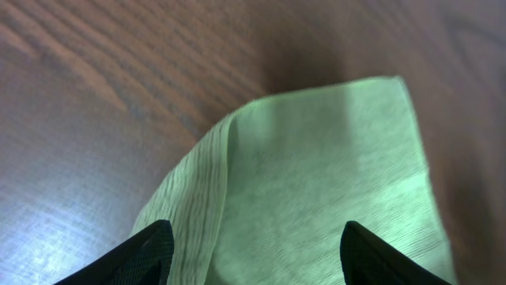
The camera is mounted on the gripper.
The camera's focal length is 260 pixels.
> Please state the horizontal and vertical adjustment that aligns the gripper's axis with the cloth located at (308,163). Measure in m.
To line the gripper up with the cloth located at (308,163) in its own frame, it should move 0.043 m to the right and 0.033 m down.
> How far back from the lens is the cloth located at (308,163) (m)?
The photo places the cloth located at (308,163) at a depth of 0.205 m.
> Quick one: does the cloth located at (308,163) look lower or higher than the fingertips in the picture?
In the picture, the cloth located at (308,163) appears higher than the fingertips.
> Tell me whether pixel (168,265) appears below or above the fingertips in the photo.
Pixel (168,265) appears below the fingertips in the photo.
